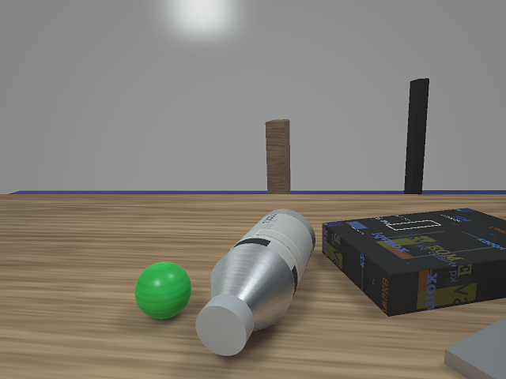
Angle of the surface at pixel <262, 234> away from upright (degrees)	90
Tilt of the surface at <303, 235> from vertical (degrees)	33
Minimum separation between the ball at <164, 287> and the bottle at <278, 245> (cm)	1.8
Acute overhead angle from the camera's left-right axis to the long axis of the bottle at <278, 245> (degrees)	71
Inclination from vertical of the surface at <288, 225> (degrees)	65
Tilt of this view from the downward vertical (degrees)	78
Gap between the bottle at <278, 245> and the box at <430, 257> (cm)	2.0
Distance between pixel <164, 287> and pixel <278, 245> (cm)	8.2
